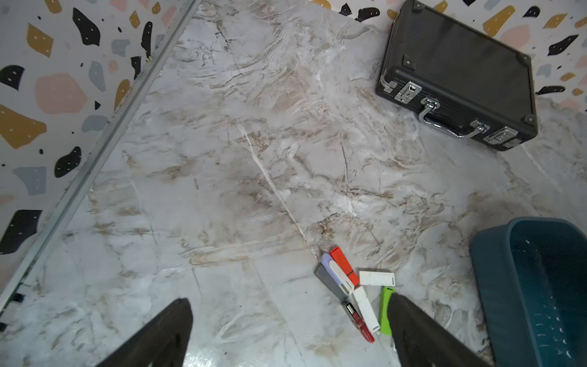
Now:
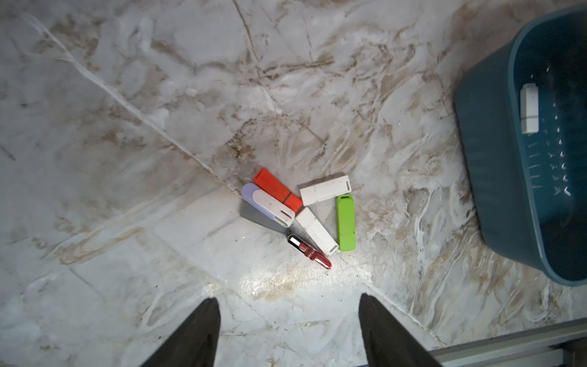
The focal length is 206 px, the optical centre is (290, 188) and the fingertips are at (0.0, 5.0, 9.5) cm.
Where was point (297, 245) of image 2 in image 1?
[351, 313]
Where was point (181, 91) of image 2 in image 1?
[301, 184]
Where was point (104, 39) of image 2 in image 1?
[271, 146]
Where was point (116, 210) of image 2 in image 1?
[238, 239]
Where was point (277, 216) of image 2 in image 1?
[343, 284]
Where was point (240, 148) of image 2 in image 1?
[325, 228]
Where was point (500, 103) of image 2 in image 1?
[503, 260]
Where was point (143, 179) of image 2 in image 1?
[262, 226]
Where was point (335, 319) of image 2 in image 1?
out of view
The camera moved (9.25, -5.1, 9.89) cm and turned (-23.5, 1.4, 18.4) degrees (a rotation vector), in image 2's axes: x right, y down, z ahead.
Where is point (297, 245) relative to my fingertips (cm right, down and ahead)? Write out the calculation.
Same point in image 1: (351, 313)
Lens distortion: small
Without the rotation = (351, 313) rotated by (23.5, -1.4, -18.4) degrees = (358, 196)
Disparity in x = 358 - 297 = 61 px
Pixels from centre = 358 - 290 = 68 px
Depth = (focal length * move right - pixels from centre * move ahead) / disparity = (206 * 9.25 - 68 * 9.89) / 61 = (1905.5 - 672.52) / 61 = 1232.98 / 61 = 20.2 cm
Right of the camera ≈ 0.7 cm
Down from the camera ≈ 5.2 cm
Offset = (right, down, depth) - fingertips = (0.7, 5.2, 20.2) - (0.0, 5.0, 9.5) = (0.7, 0.2, 10.7) cm
Between the fingers? no
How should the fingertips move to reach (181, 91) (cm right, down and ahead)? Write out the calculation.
Same point in image 1: (301, 184)
Lens distortion: small
Without the rotation = (301, 184) rotated by (23.5, -1.4, -18.4) degrees = (280, 92)
Disparity in x = 280 - 181 = 99 px
Pixels from centre = 280 - 290 = -10 px
Depth = (focal length * move right - pixels from centre * move ahead) / disparity = (206 * 9.25 - (-10) * 9.89) / 99 = (1905.5 - (-98.9)) / 99 = 2004.4 / 99 = 20.2 cm
Right of the camera ≈ -10.6 cm
Down from the camera ≈ -9.0 cm
Offset = (right, down, depth) - fingertips = (-10.6, -9.0, 20.2) - (0.0, 5.0, 9.5) = (-10.6, -14.0, 10.7) cm
Between the fingers? no
